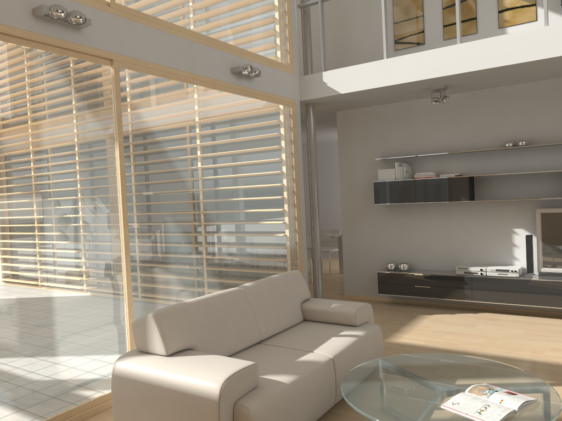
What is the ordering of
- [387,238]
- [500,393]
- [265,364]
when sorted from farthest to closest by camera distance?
[387,238] > [265,364] > [500,393]

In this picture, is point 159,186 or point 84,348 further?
point 159,186

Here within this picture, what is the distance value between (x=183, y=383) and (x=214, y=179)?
237cm

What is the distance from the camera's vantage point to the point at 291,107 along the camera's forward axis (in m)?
5.91

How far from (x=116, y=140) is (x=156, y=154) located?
0.40m

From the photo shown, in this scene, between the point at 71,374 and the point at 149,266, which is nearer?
the point at 71,374

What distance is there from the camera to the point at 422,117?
250 inches

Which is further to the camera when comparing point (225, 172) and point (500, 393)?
point (225, 172)

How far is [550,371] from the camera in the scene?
396 centimetres

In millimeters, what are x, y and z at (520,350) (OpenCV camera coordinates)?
(2209, 1291, 4499)

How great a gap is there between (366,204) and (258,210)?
2117mm

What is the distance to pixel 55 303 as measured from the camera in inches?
132

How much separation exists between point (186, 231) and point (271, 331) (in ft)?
4.04

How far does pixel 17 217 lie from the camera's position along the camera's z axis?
315cm

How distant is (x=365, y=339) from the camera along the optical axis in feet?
12.4

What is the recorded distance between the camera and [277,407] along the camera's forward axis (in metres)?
2.76

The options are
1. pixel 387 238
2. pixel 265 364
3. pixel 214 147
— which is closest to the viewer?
pixel 265 364

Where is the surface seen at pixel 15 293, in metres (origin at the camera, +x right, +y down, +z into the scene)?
(-1.71, 0.53, 3.13)

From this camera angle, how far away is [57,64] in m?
3.40

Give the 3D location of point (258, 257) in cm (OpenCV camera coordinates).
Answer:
(-25, 51, 527)

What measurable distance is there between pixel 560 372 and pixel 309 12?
4847 mm

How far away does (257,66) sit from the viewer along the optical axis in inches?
210

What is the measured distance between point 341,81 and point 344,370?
3526mm
